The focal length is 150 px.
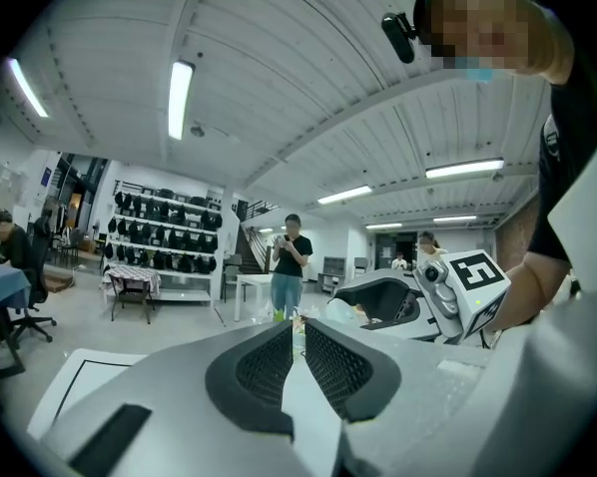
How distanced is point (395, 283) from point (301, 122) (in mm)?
2315

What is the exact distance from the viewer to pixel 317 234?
18.720ft

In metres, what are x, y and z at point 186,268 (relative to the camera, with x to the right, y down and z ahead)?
(-2.077, 0.548, 2.395)

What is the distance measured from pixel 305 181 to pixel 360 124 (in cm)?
189.3

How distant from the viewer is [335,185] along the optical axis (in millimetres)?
3469

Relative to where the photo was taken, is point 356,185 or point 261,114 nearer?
point 261,114

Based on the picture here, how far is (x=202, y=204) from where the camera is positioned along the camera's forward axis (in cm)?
264.1

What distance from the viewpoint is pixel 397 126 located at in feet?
5.08

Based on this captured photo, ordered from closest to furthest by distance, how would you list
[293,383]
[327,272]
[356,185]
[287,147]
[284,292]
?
[293,383] → [284,292] → [287,147] → [356,185] → [327,272]

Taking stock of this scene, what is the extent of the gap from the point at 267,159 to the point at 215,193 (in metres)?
5.83

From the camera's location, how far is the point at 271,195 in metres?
4.17

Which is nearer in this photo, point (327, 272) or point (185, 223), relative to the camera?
point (185, 223)

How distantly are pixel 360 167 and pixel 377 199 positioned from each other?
1571mm

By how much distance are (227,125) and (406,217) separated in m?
5.34

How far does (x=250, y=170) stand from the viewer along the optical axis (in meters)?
3.10

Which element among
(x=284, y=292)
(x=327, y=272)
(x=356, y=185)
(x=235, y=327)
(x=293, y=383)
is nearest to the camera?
(x=293, y=383)

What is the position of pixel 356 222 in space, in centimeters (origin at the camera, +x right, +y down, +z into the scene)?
(209.7, -60.2, 523.3)

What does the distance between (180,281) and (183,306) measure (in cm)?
71.5

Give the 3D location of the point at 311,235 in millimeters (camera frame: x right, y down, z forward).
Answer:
(523, -136, 5861)

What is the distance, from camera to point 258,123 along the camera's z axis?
6.023ft

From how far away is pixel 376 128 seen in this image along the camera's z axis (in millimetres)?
1683

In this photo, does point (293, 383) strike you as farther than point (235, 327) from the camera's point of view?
No

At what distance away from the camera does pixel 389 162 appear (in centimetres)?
231.0
